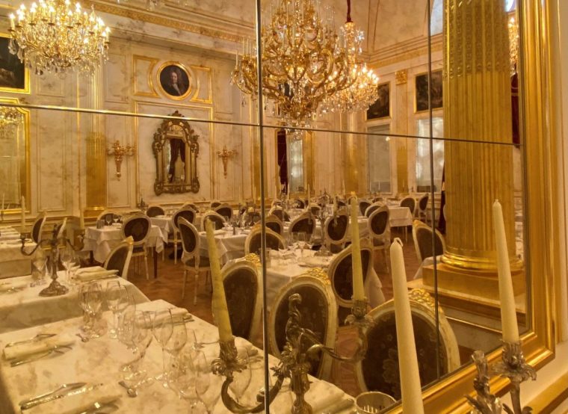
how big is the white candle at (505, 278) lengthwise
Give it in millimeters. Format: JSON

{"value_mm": 234}

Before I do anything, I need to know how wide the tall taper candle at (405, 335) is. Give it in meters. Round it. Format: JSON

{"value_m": 0.02}

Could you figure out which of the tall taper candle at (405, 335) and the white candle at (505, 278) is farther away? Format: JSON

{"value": "white candle"}

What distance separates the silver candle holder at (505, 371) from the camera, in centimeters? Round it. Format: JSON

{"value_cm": 94}

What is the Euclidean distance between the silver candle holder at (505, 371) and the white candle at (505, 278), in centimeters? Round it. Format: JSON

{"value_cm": 16}

